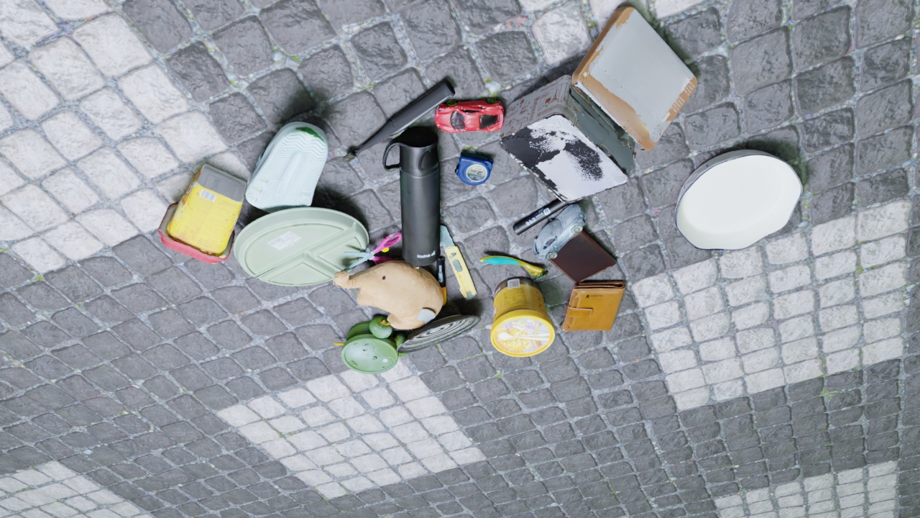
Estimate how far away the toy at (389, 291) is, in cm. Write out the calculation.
Edge pixels: (341, 271), (423, 325)
Physical span across the view ≈ 18.0 cm
Span in pixels = √((423 - 341)² + (325 - 271)²) = 98 px
Focal length ≈ 660 px
Depth = focal length × physical span / span in pixels = 660 × 18.0 / 98 = 121.2 cm
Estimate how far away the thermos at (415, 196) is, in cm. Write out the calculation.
Edge pixels: (410, 127), (419, 267)
Physical span across the view ≈ 23.1 cm
Span in pixels = √((419 - 410)² + (267 - 127)²) = 140 px
Depth = focal length × physical span / span in pixels = 660 × 23.1 / 140 = 108.9 cm
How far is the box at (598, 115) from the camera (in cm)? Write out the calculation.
Edge pixels: (527, 171), (669, 45)
Physical span across the view ≈ 27.6 cm
Span in pixels = √((669 - 527)² + (171 - 45)²) = 190 px
Depth = focal length × physical span / span in pixels = 660 × 27.6 / 190 = 95.9 cm
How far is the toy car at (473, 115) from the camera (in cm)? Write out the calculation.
Edge pixels: (434, 117), (504, 114)
Physical span across the view ≈ 10.7 cm
Span in pixels = √((504 - 434)² + (117 - 114)²) = 70 px
Depth = focal length × physical span / span in pixels = 660 × 10.7 / 70 = 100.9 cm
